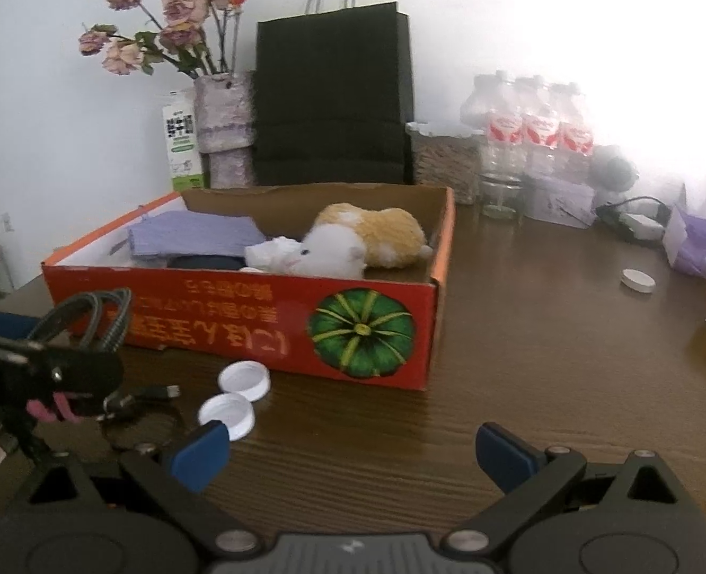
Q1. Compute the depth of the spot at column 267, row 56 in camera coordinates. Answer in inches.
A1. 22.9

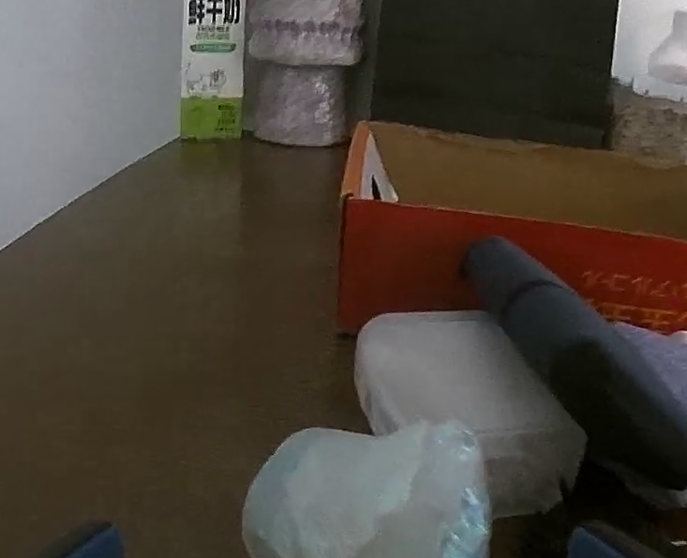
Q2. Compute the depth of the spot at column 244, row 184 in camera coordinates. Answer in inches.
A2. 24.7

